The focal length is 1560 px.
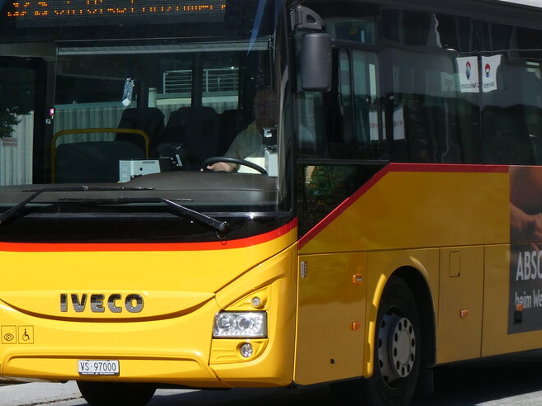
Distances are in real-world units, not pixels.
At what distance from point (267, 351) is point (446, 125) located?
9.83 feet

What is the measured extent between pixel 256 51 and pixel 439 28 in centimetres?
250

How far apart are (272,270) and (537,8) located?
484cm

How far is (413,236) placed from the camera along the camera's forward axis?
11.6 meters

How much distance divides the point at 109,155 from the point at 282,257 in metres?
1.34

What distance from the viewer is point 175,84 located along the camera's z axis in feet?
33.3

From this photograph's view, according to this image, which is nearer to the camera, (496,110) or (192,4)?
(192,4)

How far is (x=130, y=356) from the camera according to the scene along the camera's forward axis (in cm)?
1012

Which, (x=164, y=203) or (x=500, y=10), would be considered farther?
(x=500, y=10)

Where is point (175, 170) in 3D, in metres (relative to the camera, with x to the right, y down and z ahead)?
(-0.62, -0.21, 10.08)

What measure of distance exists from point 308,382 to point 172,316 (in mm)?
984

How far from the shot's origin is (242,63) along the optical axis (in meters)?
10.1

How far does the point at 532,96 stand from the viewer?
13338 millimetres

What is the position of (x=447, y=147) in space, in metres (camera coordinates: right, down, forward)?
(1.36, -0.43, 12.05)

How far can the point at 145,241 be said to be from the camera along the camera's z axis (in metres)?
10.1

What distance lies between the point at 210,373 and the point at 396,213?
2.13m

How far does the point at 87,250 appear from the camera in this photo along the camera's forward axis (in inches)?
403

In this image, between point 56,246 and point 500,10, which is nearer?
point 56,246

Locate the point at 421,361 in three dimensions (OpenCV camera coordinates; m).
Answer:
(1.14, 1.20, 11.79)

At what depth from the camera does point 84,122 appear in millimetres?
10305

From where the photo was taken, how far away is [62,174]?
10.3 meters
